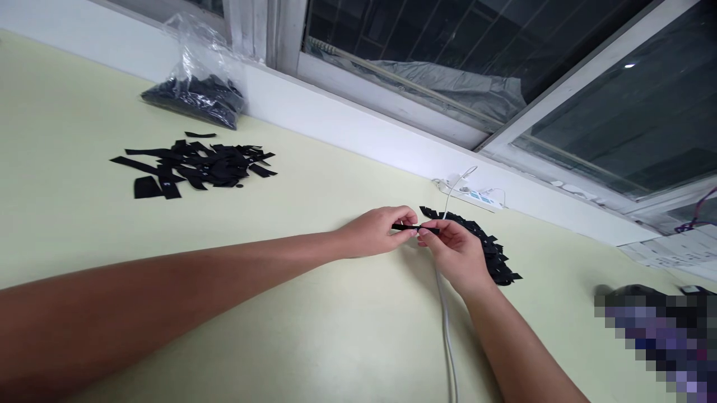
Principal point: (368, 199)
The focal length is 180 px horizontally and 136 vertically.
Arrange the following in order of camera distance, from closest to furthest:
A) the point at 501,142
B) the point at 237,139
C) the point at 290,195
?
the point at 290,195, the point at 237,139, the point at 501,142

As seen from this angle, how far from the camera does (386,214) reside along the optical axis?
9.75 inches

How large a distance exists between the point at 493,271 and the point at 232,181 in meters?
0.53

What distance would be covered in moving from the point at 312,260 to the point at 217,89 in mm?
528

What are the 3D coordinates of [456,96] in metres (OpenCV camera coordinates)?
(0.326, -0.507, 0.665)

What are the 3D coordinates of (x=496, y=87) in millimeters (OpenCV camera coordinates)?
(432, -503, 606)

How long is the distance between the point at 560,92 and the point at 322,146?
60.1 centimetres

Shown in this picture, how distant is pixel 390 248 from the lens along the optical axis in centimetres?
24.5

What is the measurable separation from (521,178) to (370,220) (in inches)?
27.53

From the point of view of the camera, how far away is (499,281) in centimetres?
34.0

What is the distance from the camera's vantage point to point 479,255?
0.23m

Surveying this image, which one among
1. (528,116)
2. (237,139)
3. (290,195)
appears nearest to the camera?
(290,195)

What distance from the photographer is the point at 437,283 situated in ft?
0.94

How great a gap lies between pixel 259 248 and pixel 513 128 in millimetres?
709

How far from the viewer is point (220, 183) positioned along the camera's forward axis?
28.2cm

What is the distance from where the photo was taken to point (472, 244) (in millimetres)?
239

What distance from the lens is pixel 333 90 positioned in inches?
20.49

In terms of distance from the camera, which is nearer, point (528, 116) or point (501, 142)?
point (528, 116)

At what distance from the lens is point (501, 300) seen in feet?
0.68

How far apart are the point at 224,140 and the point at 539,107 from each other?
747 millimetres

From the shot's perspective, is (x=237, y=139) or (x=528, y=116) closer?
(x=237, y=139)

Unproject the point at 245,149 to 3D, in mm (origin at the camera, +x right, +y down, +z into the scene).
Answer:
(-256, -138, 373)
